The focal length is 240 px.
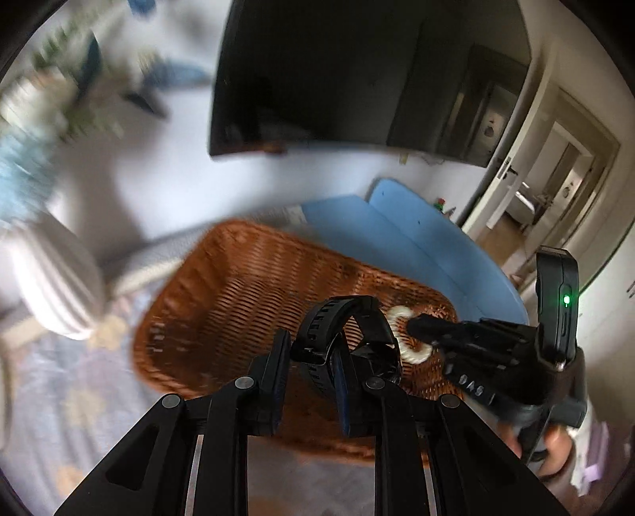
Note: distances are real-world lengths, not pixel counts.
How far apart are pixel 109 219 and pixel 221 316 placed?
0.186 meters

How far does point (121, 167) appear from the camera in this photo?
186 mm

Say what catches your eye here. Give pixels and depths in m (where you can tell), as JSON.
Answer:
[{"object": "black watch", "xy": [349, 329]}, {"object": "white vase", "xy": [55, 293]}, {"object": "cream bracelet", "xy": [417, 355]}, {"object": "brown wicker basket", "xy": [222, 286], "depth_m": 0.257}]

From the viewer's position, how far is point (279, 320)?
0.819 ft

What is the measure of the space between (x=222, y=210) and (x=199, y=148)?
0.107m

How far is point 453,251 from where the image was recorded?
0.392 metres

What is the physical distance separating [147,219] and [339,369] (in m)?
0.295

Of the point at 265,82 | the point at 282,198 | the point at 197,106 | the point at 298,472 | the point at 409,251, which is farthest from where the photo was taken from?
the point at 409,251

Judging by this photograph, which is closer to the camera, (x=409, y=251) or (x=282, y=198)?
(x=282, y=198)

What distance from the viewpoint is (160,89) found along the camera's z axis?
0.154 metres

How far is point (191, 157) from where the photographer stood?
0.242 meters

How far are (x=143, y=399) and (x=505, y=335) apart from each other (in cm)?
32.5

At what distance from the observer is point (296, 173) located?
37.0 centimetres

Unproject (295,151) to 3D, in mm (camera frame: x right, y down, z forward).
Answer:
(-24, -178, 333)

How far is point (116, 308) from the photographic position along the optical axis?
208mm

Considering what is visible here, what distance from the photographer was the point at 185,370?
0.591ft

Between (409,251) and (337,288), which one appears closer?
(337,288)

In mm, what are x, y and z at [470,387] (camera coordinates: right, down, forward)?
(101, 74, 119)
